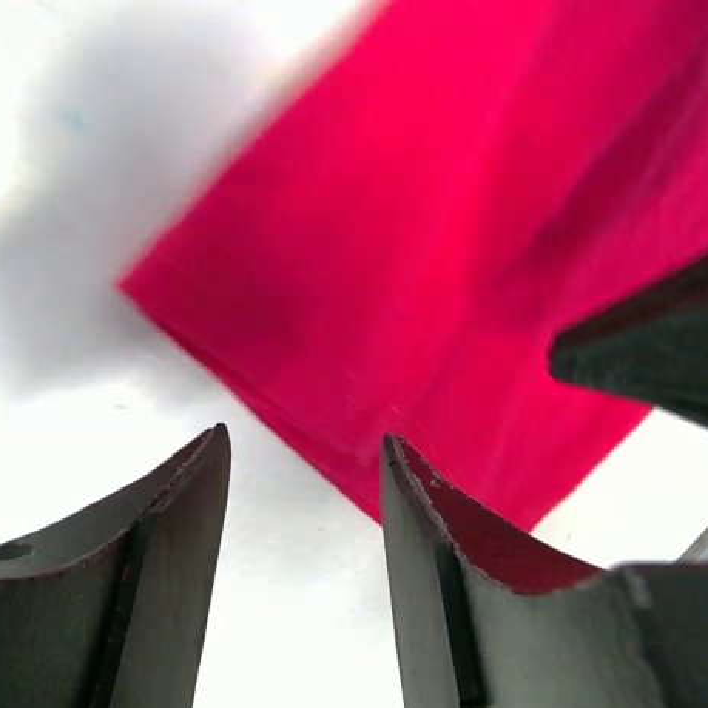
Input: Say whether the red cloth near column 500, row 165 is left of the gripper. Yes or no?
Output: no
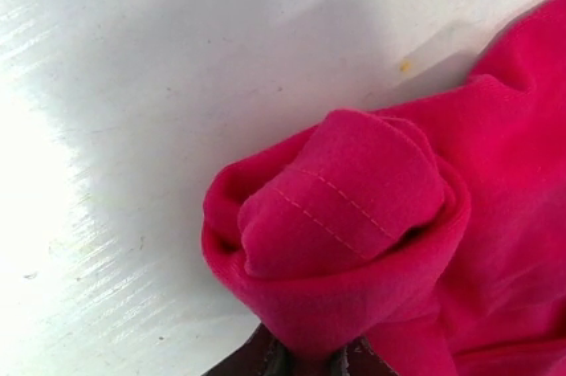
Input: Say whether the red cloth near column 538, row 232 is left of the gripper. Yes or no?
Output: no
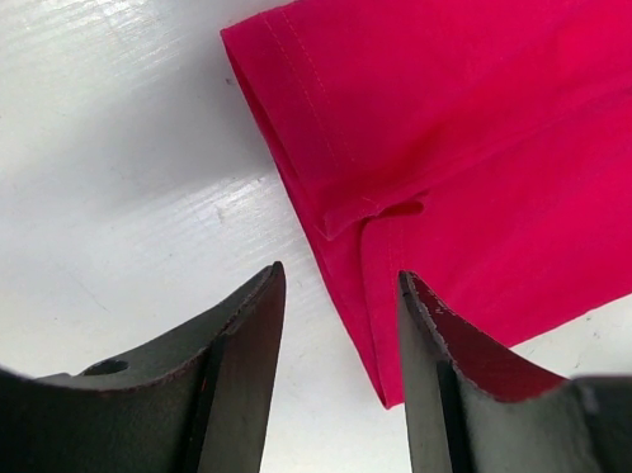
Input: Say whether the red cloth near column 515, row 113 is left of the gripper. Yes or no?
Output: no
